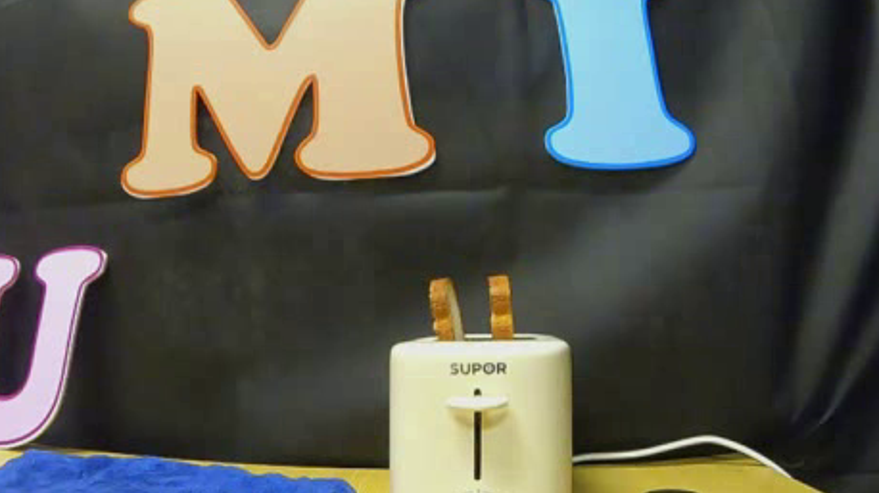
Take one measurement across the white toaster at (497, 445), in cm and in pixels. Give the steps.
Physical size ≈ 13.1 cm
Endpoints: (390, 445), (570, 445)
Size in pixels = 570 - 390 = 180 px
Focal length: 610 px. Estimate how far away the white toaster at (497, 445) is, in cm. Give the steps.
Distance = focal length · physical size / size in pixels = 610 · 13.1 / 180 = 44.4 cm
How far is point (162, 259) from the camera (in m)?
0.75
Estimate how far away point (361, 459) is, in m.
0.73
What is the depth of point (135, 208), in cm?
75.0
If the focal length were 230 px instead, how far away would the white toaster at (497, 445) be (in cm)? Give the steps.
Distance = focal length · physical size / size in pixels = 230 · 13.1 / 180 = 16.7 cm
